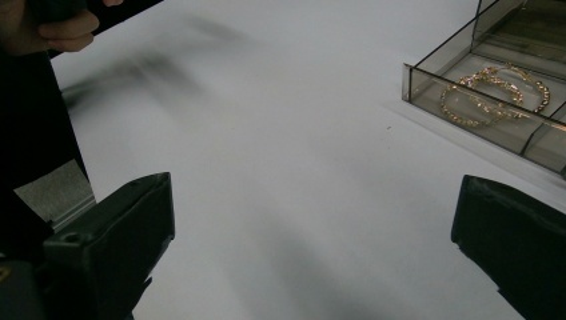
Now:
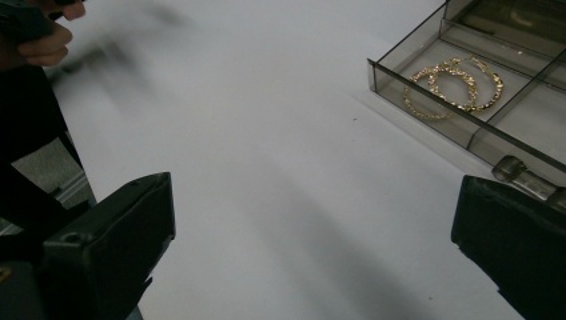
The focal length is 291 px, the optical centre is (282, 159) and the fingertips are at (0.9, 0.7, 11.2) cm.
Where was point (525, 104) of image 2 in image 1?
out of view
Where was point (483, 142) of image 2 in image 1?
[541, 148]
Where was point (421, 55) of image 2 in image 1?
[453, 68]
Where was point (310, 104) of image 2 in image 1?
[339, 114]
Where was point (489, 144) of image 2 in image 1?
[548, 150]
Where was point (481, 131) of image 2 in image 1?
[535, 136]
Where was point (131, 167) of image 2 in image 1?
[141, 173]
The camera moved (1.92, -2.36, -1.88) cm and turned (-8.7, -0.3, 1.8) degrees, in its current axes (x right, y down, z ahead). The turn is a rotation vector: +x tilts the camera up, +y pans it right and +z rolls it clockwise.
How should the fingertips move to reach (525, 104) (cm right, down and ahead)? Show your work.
Same point in image 1: out of view, so can't triangulate
Depth: about 17.3 cm
Right of the camera: about 14.6 cm
Down from the camera: about -3.3 cm
From the fingertips = (right, down, depth) - fingertips = (14.6, -3.3, 17.3) - (0.9, 0.7, 11.2) = (13.7, -4.0, 6.1) cm
Between the fingers? no
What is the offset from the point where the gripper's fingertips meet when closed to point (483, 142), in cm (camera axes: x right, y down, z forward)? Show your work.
Same point in image 1: (541, 148)
Lens distortion: small
With the camera's turn undone = (541, 148) rotated by (8.7, 0.3, -1.8) degrees = (548, 95)
Shift in x = 548 - 483 = 65 px
Pixels from centre = 548 - 282 = 266 px
Depth = (focal length * move right - pixels from centre * move ahead) / shift = (291 * 1.92 - 266 * (-1.88)) / 65 = (558.72 - (-500.08)) / 65 = 1058.8 / 65 = 16.3 cm
Right of the camera = (x - centre x) * depth / focal length = (483 - 282) * 16.3 / 291 = 11.3 cm
Down from the camera = (y - centre y) * depth / focal length = (142 - 159) * 16.3 / 291 = -1.0 cm
From the fingertips = (right, down, depth) - fingertips = (11.3, -1.0, 16.3) - (0.9, 0.7, 11.2) = (10.4, -1.7, 5.1) cm
Between the fingers? no
